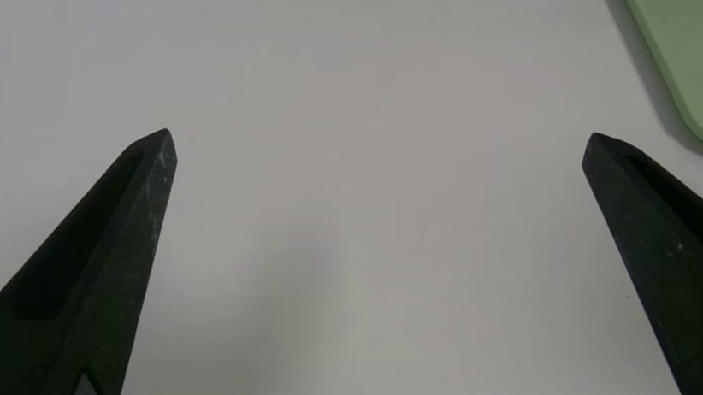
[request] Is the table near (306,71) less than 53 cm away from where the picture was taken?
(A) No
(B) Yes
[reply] (B) Yes
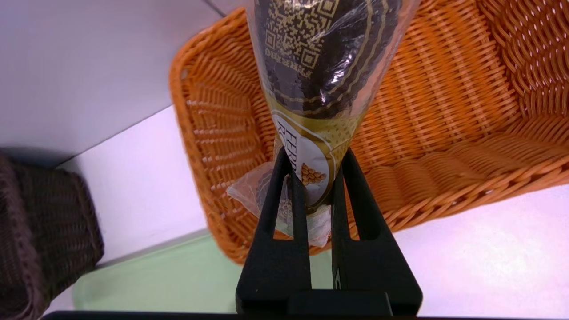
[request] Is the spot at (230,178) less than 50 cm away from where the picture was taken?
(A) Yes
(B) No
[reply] (A) Yes
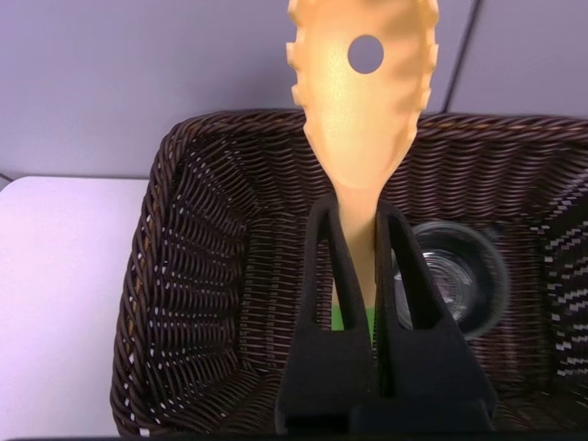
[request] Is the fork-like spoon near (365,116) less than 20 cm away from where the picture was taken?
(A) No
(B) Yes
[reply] (B) Yes
